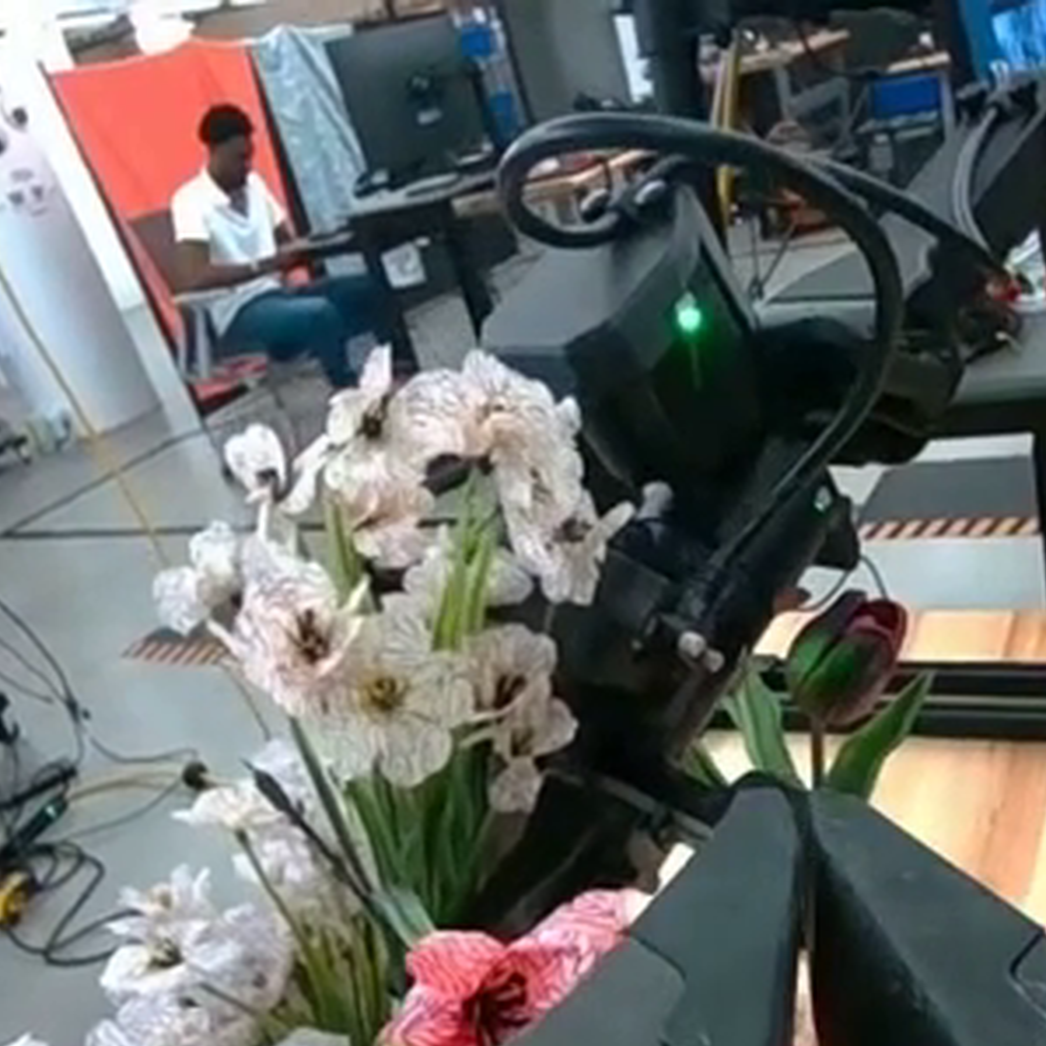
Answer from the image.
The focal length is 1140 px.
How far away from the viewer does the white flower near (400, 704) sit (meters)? About 0.237m
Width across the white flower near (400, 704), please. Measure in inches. About 1.1in
